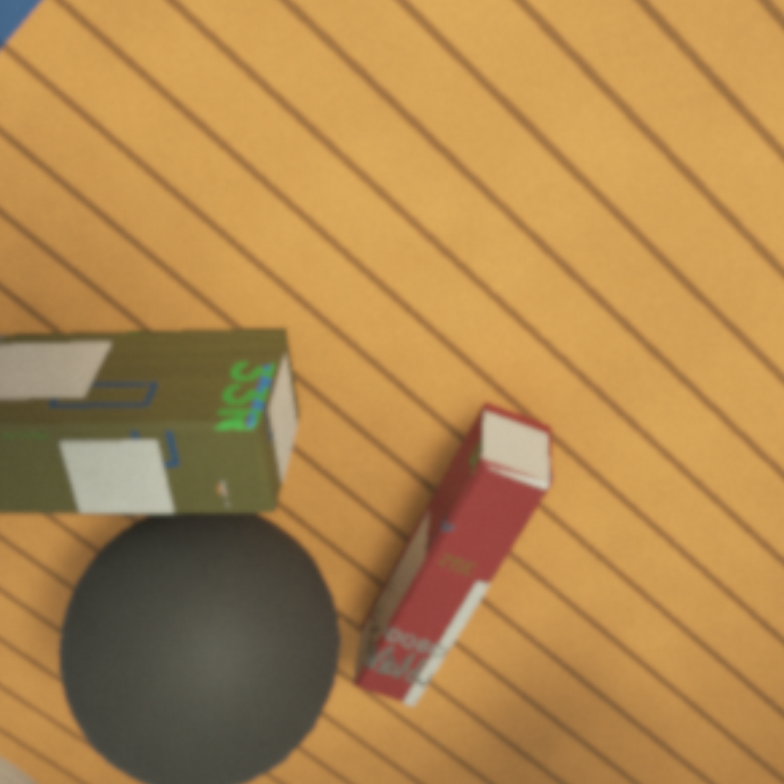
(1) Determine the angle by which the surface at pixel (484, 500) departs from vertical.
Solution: 89°
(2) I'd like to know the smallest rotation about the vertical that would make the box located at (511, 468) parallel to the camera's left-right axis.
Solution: 69°
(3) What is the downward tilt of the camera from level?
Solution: 53°
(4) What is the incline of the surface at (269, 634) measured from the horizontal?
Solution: 64°
